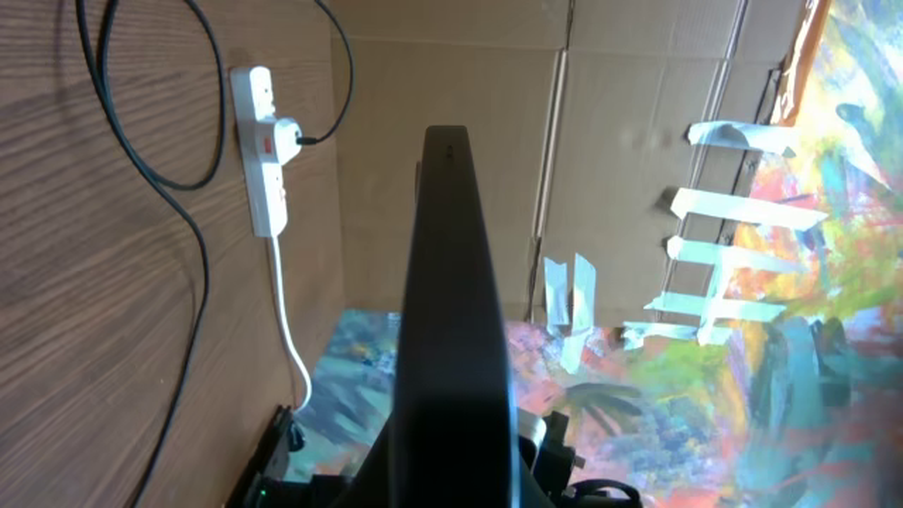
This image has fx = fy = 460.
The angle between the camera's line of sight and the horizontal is 1°.
